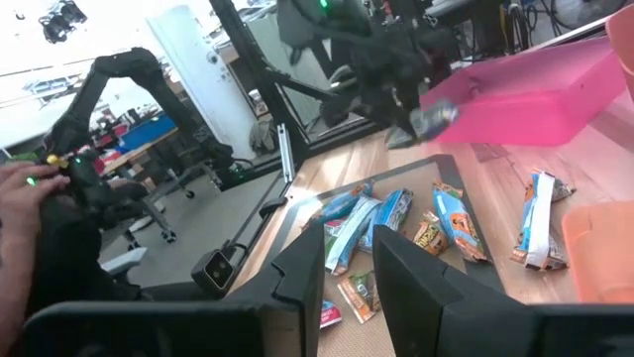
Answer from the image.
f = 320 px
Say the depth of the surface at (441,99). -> 0.611m
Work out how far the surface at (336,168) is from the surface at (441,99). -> 0.245m
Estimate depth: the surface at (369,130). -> 0.765m
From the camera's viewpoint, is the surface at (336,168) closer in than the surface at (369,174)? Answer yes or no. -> no
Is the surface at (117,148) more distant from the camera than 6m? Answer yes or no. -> no
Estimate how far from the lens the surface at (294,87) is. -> 0.740m
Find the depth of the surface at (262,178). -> 0.883m
